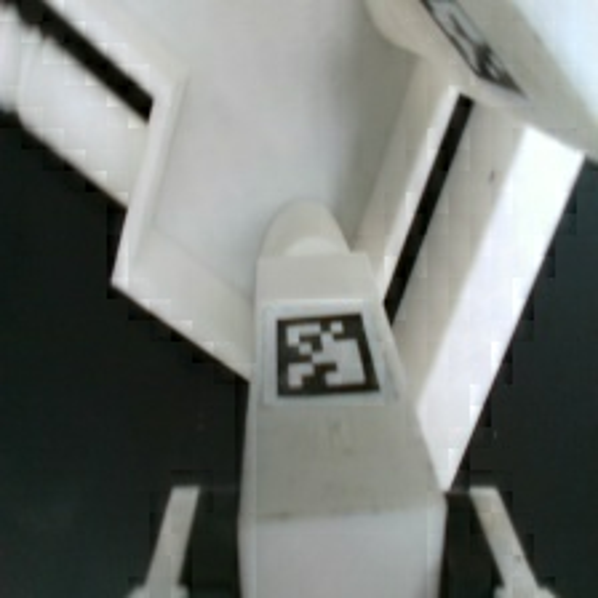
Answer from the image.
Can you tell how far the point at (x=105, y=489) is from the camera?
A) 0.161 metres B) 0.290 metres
A)

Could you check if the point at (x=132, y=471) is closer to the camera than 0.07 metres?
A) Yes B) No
B)

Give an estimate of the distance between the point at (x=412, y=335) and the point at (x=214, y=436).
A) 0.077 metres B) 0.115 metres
A)

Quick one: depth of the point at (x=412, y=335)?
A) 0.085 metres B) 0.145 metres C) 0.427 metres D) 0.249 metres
B)

